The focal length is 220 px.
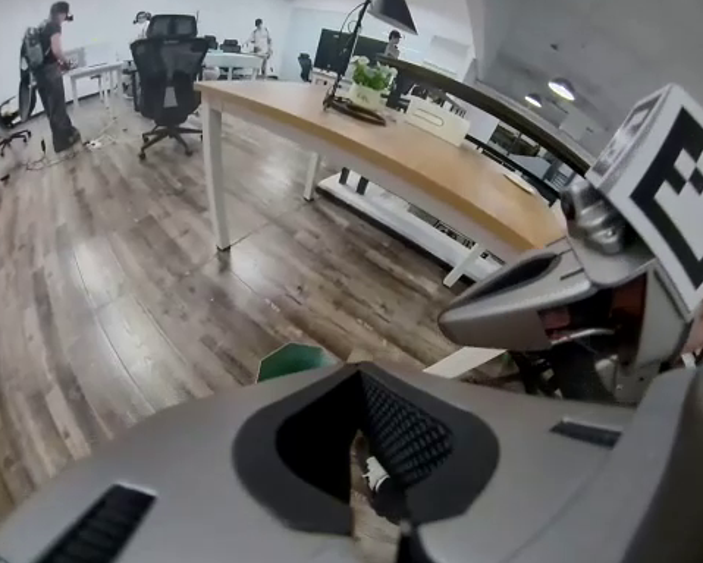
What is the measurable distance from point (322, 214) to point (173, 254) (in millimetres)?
887

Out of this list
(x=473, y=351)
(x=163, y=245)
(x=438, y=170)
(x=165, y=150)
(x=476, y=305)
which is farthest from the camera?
(x=165, y=150)

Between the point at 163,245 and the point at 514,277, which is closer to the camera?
the point at 514,277

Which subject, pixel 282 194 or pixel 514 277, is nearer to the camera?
pixel 514 277

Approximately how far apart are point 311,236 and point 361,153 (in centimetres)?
89.5

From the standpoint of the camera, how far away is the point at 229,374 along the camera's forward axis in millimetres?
699

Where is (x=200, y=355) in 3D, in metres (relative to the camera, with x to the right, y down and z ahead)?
(-0.540, 0.279, 0.696)

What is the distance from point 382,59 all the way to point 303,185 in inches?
39.09

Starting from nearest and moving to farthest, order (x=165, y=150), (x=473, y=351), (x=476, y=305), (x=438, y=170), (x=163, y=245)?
(x=476, y=305) → (x=438, y=170) → (x=473, y=351) → (x=163, y=245) → (x=165, y=150)

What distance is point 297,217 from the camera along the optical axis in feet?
4.233

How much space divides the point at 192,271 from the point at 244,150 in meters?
1.383

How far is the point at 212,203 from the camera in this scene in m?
0.777

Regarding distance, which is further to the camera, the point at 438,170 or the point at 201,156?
the point at 201,156

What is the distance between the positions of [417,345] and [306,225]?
904 millimetres

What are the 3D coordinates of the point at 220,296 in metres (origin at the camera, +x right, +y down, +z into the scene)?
(-0.546, 0.074, 0.850)

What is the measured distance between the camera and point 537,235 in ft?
1.157

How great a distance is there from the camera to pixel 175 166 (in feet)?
4.059

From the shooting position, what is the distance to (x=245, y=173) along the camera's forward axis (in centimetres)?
141.8

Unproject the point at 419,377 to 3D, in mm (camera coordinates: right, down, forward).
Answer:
(29, 42, 91)

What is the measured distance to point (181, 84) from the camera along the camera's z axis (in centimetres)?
90.9

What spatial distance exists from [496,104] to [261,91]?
3.587 ft

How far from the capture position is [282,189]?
1425mm

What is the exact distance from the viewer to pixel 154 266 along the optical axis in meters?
0.807
